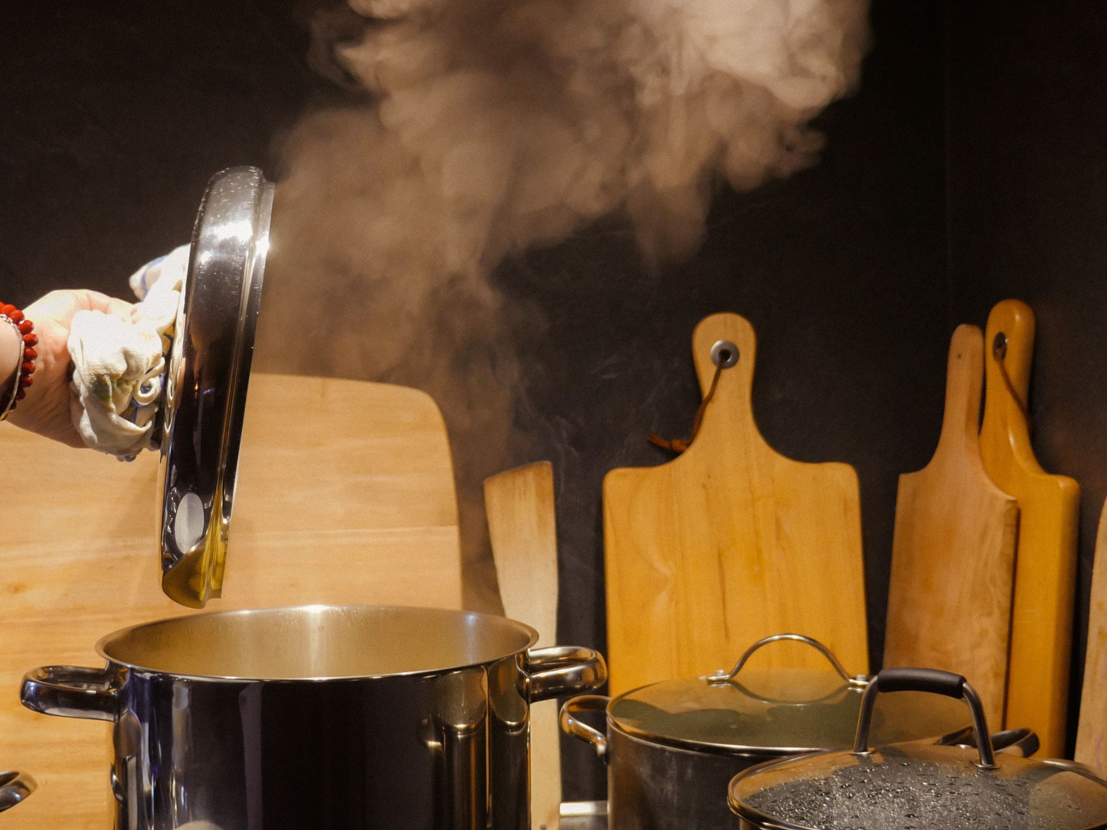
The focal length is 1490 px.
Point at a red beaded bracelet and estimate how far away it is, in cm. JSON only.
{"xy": [20, 374], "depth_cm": 79.3}
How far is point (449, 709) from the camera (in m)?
0.87
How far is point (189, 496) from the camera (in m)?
0.75
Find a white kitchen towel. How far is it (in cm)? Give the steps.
Position in the image: (126, 359)
Edge pixels: (96, 449), (184, 244)
Span in pixels = √((184 - 96)² + (449 - 244)²) = 223 px
Physical span ≈ 11.7 cm
Distance from the camera = focal length · physical span / span in pixels = 1490 · 11.7 / 223 = 78.2 cm
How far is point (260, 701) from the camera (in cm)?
84.1
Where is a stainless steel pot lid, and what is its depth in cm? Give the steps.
Position in the image: (213, 382)
Edge pixels: (183, 602), (239, 166)
Span in pixels = √((239 - 183)² + (602 - 166)²) = 440 px
Physical span ≈ 22.0 cm
Distance from the camera = focal length · physical span / span in pixels = 1490 · 22.0 / 440 = 74.5 cm
